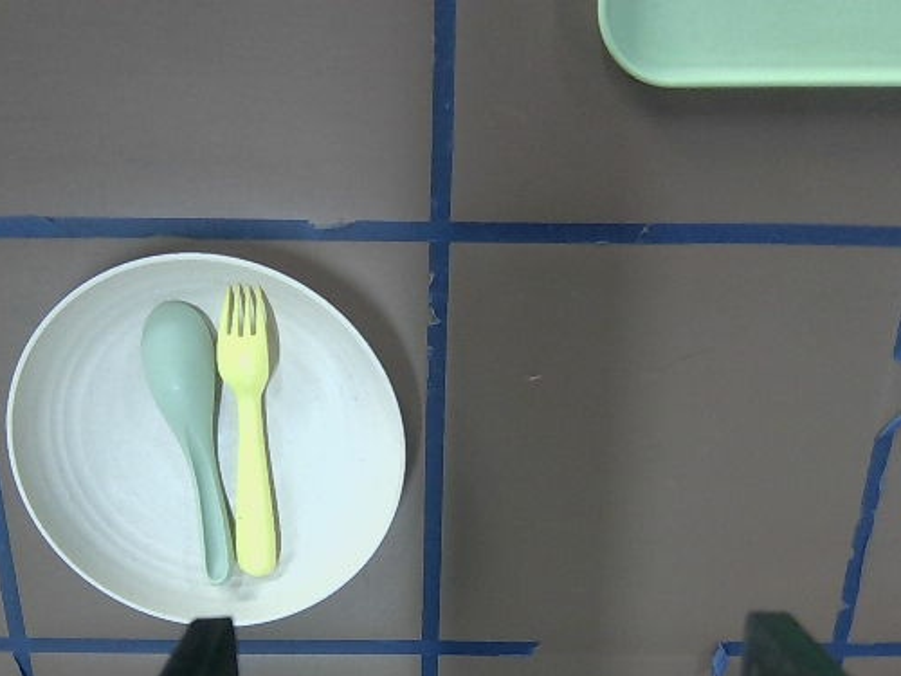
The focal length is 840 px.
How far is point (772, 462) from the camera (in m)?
0.449
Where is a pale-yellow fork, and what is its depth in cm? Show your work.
Pixel: (253, 449)
Edges: (240, 285), (252, 573)
Apparent size = √((252 - 240)² + (573 - 285)²) = 288 px
Actual size ≈ 15.2 cm
Distance = focal length · actual size / apparent size = 840 · 15.2 / 288 = 44.3 cm
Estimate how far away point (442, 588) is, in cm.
47.4
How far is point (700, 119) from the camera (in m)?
0.391
